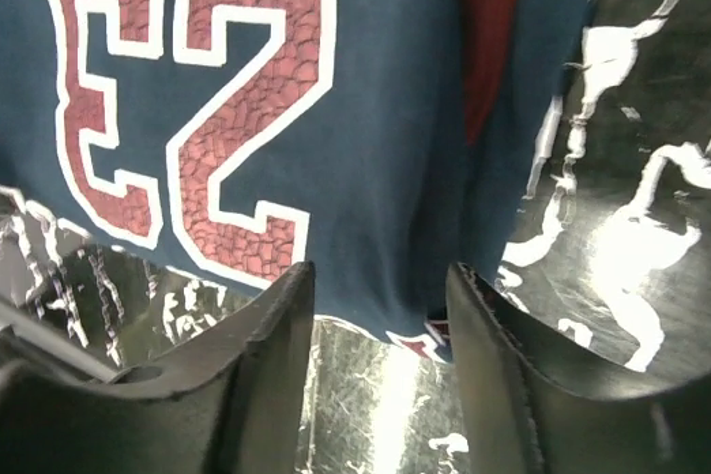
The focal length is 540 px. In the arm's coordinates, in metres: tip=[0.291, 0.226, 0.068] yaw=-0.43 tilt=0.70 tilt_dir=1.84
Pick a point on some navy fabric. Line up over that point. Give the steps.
Navy fabric: at (375, 160)
Where the gripper would land: (400, 257)
Offset right in the picture ≈ -0.009 m
Offset up in the picture ≈ 0.028 m
Picture right, in the arm's axes = (cos(yaw), sin(yaw)) = (cos(-0.43), sin(-0.43)) = (0.909, -0.417)
Picture up, in the arm's axes = (-sin(yaw), cos(yaw)) = (0.417, 0.909)
Move = offset right × picture right + offset up × picture up = -0.009 × (0.909, -0.417) + 0.028 × (0.417, 0.909) = (0.003, 0.029) m
Target = tip + move = (0.291, 0.226) + (0.003, 0.029) = (0.294, 0.255) m
Distance to move = √(0.003² + 0.029²) = 0.029 m
Already lined up (within 0.02 m)? 0.029 ≥ 0.02, so no
